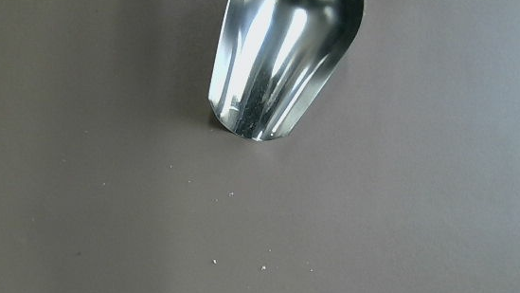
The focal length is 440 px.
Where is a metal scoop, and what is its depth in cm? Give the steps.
Pixel: (294, 14)
Edges: (220, 32), (338, 59)
Apparent size = sqrt((338 - 220)^2 + (59 - 32)^2) = 121 px
Actual size: about 9.5 cm
Depth = focal length * actual size / apparent size = 440 * 9.5 / 121 = 34.5 cm
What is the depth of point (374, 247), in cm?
36.7
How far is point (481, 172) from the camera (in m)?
0.38
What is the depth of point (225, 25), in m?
0.34
